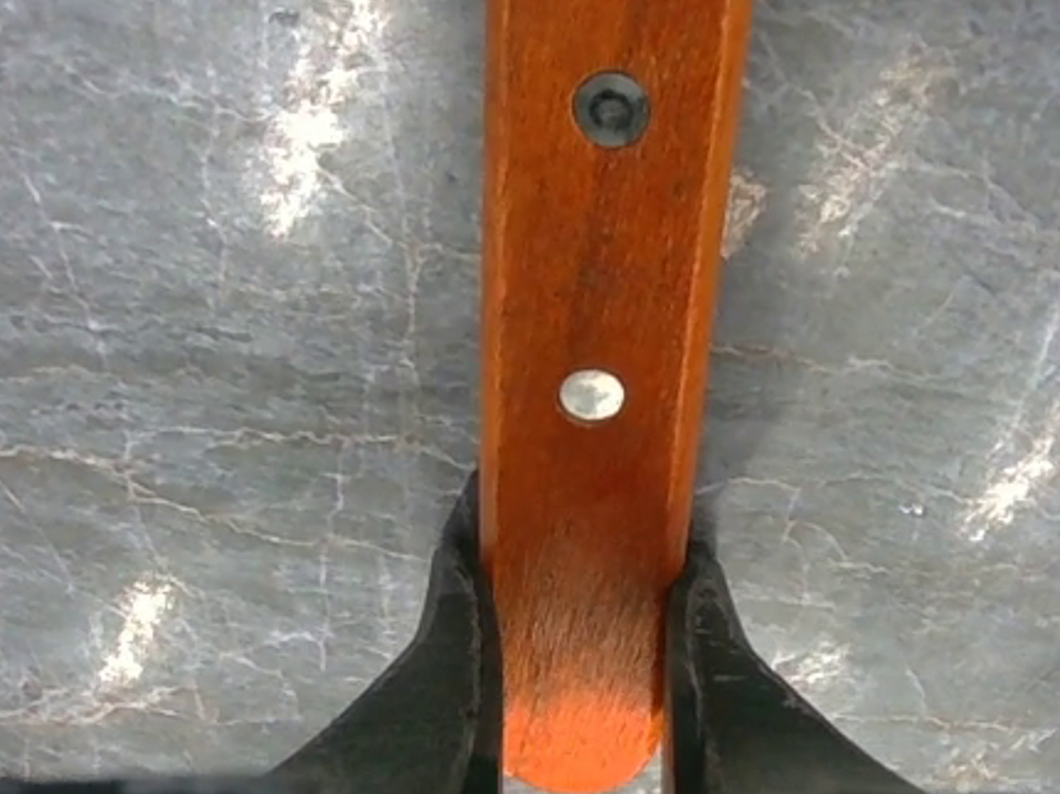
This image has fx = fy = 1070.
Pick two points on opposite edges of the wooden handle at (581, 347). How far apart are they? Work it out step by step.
True size ~ 2.2 cm
Edge pixels: (482, 340), (706, 357)
Size in the image = sqrt((706 - 482)**2 + (357 - 340)**2) = 225 px
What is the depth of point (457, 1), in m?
0.100
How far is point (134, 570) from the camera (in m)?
0.150
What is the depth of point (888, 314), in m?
0.122
